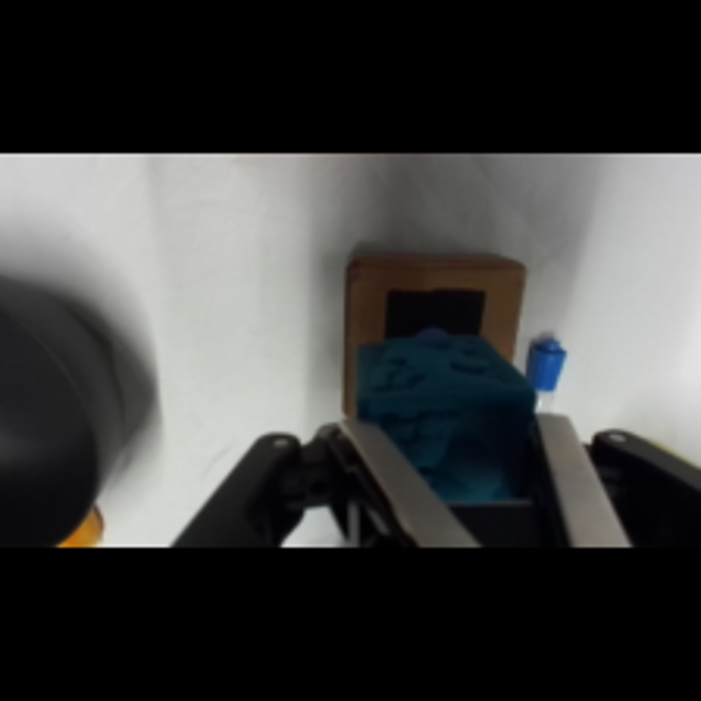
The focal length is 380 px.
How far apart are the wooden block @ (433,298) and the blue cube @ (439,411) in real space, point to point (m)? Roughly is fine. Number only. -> 0.08
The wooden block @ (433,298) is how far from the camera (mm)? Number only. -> 182
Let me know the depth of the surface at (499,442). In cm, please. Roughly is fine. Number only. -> 12
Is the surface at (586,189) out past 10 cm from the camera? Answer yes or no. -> Yes
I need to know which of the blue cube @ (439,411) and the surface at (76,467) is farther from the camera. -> surface at (76,467)
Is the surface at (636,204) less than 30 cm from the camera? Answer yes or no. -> Yes
